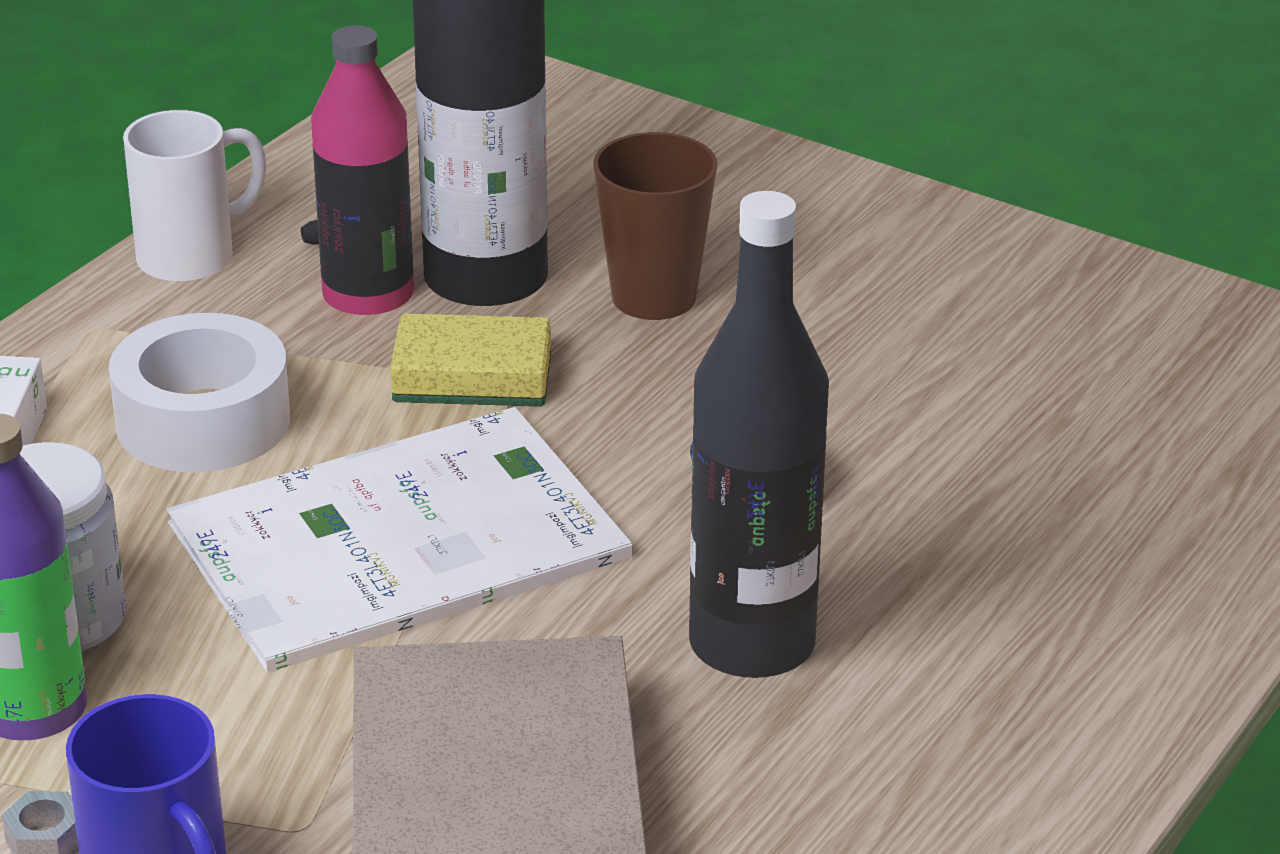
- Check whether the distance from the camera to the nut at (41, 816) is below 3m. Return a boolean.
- True
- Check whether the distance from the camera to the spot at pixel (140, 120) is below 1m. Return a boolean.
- False
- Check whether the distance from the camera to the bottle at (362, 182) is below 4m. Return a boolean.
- True
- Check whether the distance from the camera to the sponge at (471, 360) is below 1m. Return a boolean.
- False
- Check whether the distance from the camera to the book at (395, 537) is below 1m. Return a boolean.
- False
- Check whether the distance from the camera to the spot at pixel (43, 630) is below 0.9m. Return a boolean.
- False
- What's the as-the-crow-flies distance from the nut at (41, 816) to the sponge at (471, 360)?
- 0.47m.
